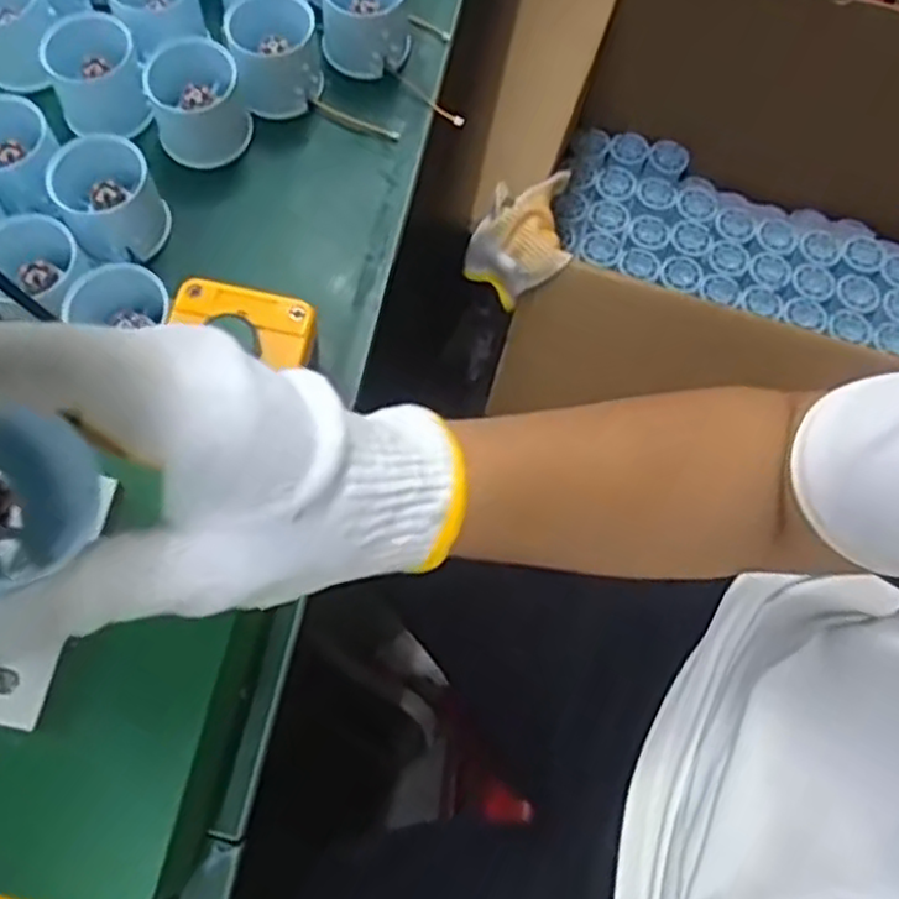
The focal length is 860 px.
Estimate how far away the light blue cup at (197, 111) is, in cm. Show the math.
Endpoints: (176, 37), (218, 168)
Actual span ≈ 8.0 cm
Span in pixels = √((218 − 176)² + (168 − 37)²) = 138 px
Distance from the camera = focal length × actual span / span in pixels = 860 × 8.0 / 138 = 49.9 cm
